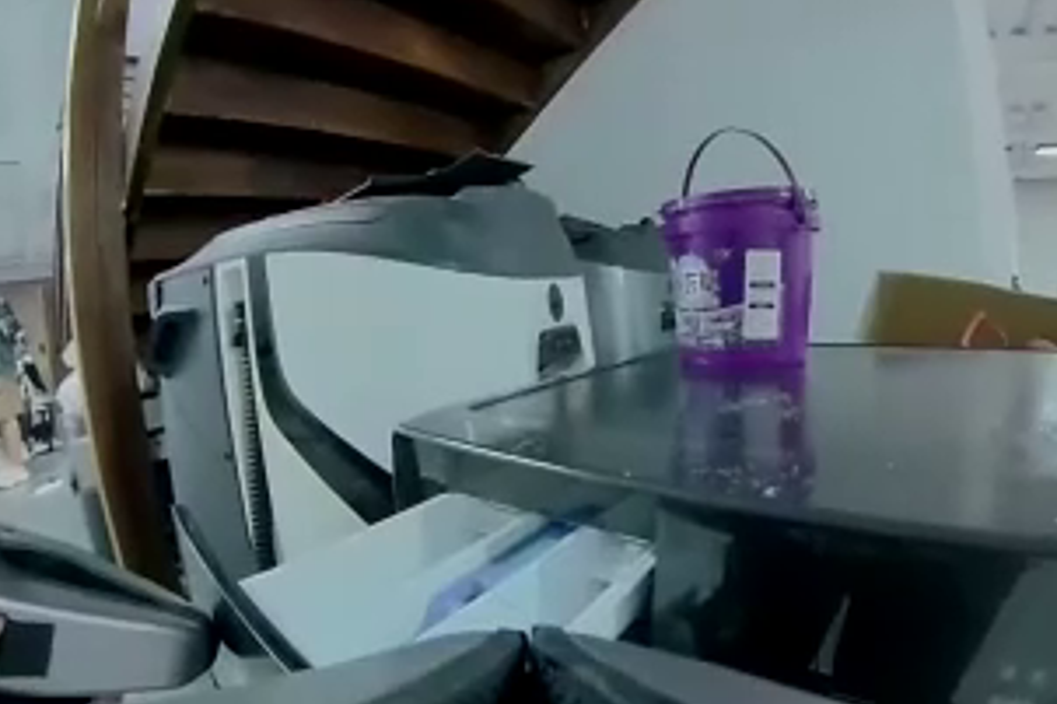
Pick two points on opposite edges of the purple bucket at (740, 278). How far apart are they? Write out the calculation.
Actual size ≈ 13.9 cm
Edges: (670, 250), (810, 250)
Apparent size = 810 - 670 = 140 px
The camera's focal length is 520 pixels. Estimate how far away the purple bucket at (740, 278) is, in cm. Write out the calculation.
Depth = focal length · actual size / apparent size = 520 · 13.9 / 140 = 51.6 cm
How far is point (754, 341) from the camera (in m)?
0.49
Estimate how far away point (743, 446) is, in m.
0.26
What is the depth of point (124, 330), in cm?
122.3
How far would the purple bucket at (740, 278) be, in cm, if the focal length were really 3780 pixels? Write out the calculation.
Depth = focal length · actual size / apparent size = 3780 · 13.9 / 140 = 375.3 cm
